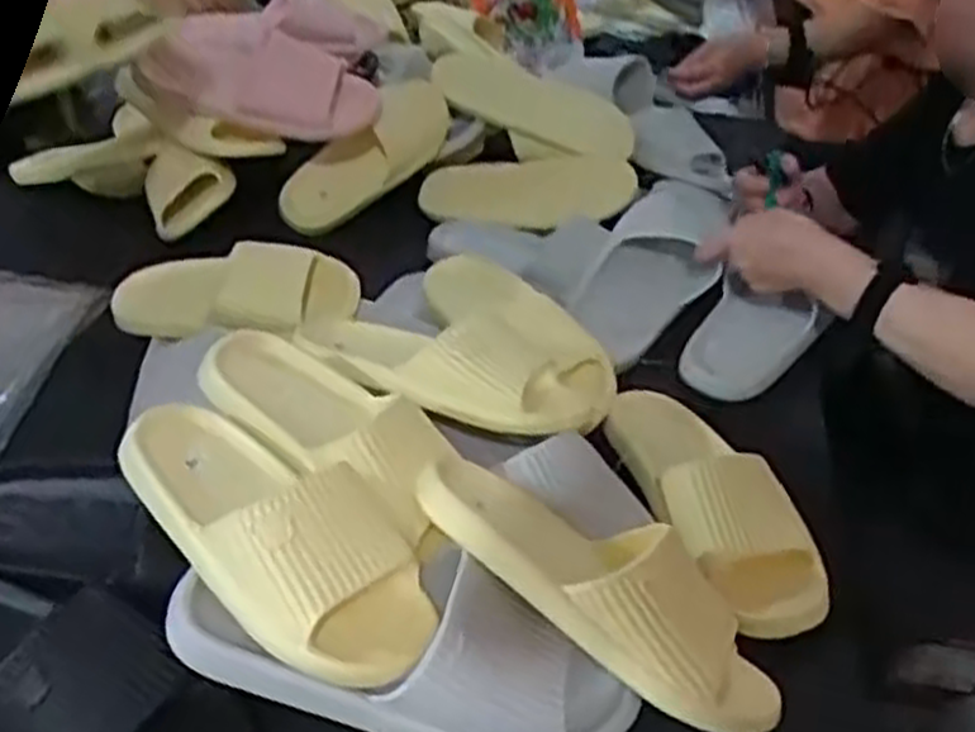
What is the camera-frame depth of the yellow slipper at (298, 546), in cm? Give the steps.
Opposite edges: (176, 403), (396, 680)
Real size parallel to the image plane ≈ 22.5 cm
Apparent size = sqrt((396 - 176)^2 + (680 - 403)^2) = 354 px
Focal length ≈ 990 px
Distance from the camera = focal length * real size / apparent size = 990 * 22.5 / 354 = 62.9 cm
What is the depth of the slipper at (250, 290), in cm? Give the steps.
Opposite edges: (111, 298), (360, 283)
Real size parallel to the image plane ≈ 23.5 cm
Apparent size = sqrt((360 - 111)^2 + (298 - 283)^2) = 249 px
Distance from the camera = focal length * real size / apparent size = 990 * 23.5 / 249 = 93.4 cm
